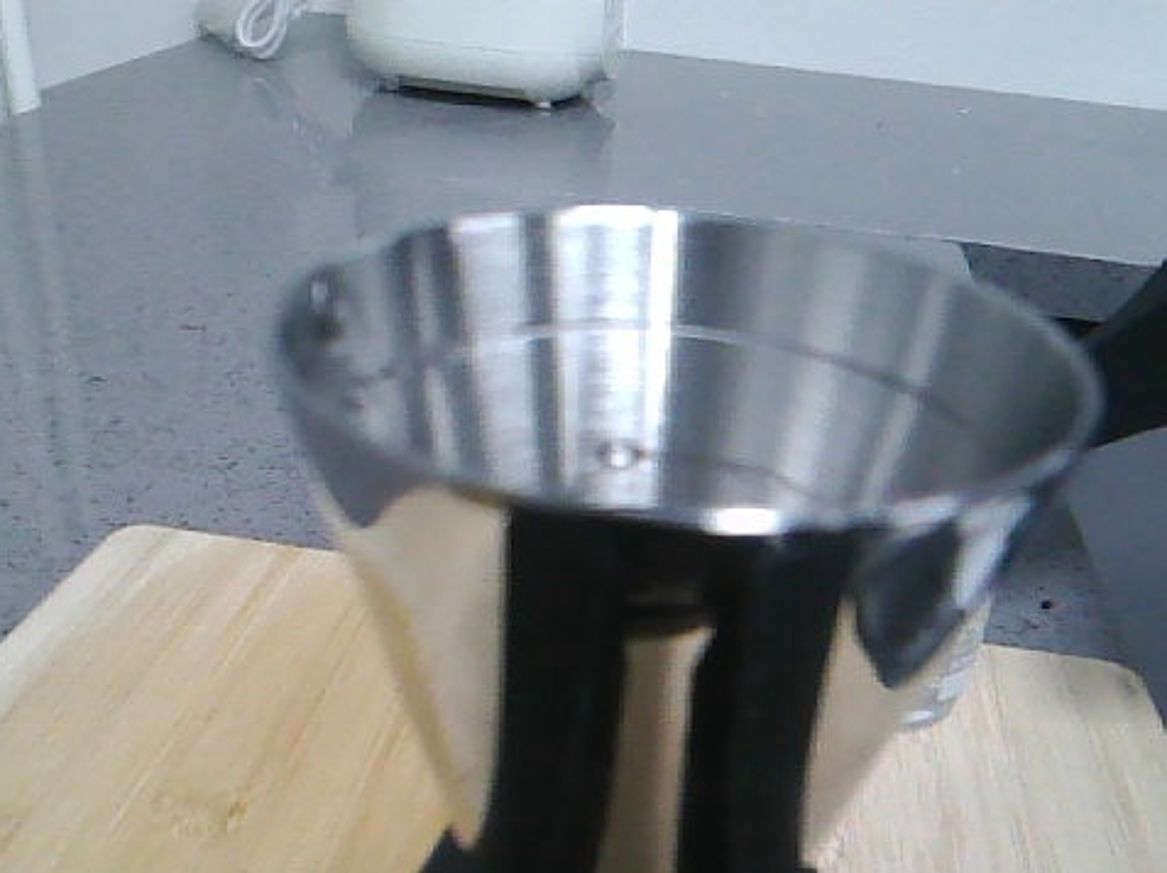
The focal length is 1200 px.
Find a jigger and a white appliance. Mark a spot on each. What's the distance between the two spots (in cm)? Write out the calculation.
Jigger: at (676, 482), depth ≈ 10.8 cm
White appliance: at (534, 50), depth ≈ 93.3 cm
Difference across the image ≈ 37.7 cm
Depth difference = 93.3 - 10.8 = 82.5 cm
Distance = √(difference across the image² + depth difference²) = √(37.7² + 82.5²) = 90.7 cm
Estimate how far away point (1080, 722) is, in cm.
29.5
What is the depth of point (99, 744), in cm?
25.9
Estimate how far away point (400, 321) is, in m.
0.092
